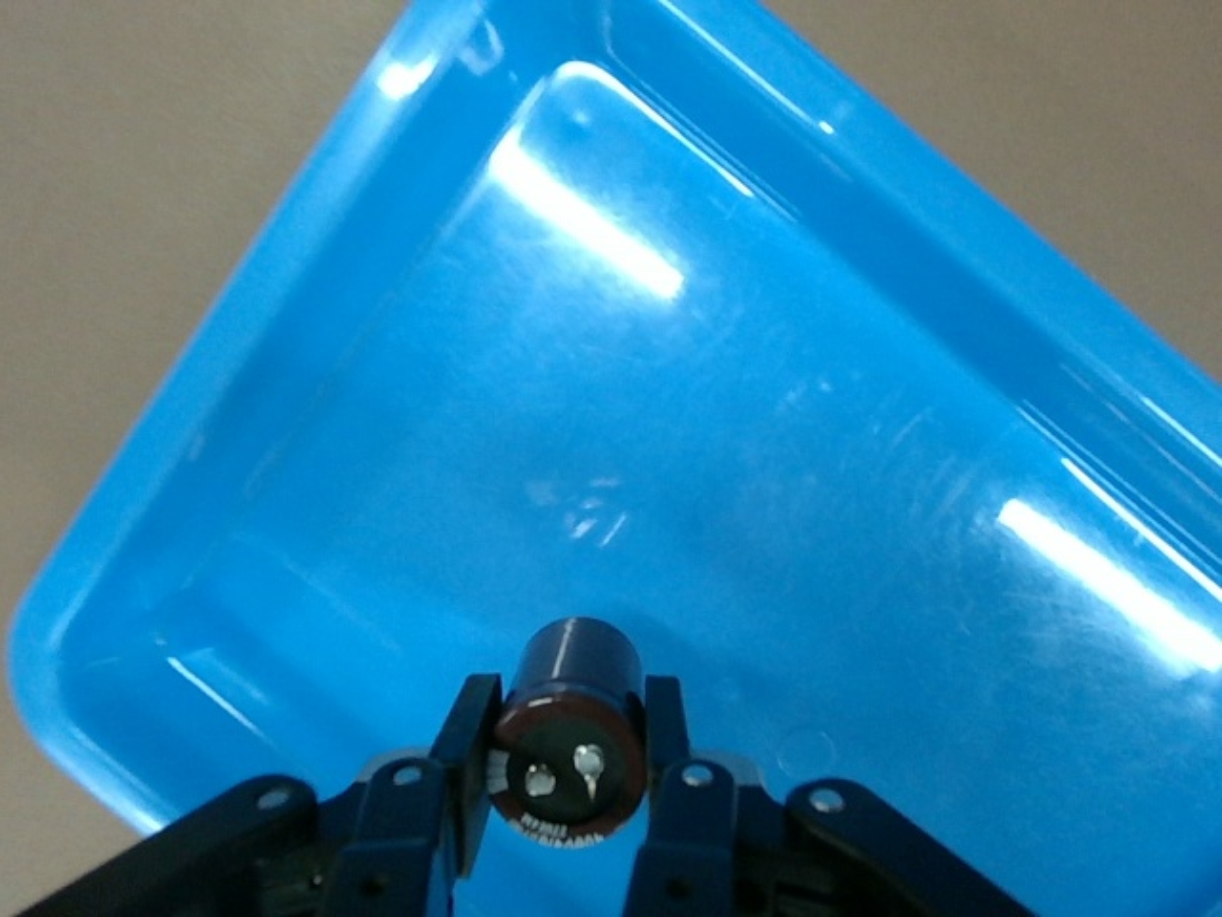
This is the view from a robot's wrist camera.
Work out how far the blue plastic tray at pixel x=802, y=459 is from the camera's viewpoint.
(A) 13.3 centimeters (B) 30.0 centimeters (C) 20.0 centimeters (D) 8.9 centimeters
(C)
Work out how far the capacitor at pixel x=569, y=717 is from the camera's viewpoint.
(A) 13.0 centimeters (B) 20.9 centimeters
(A)
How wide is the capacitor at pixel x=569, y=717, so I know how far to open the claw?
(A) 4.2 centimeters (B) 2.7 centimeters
(B)
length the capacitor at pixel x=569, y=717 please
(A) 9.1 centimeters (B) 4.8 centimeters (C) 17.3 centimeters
(B)
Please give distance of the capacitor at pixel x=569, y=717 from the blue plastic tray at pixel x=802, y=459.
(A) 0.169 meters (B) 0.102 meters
(B)
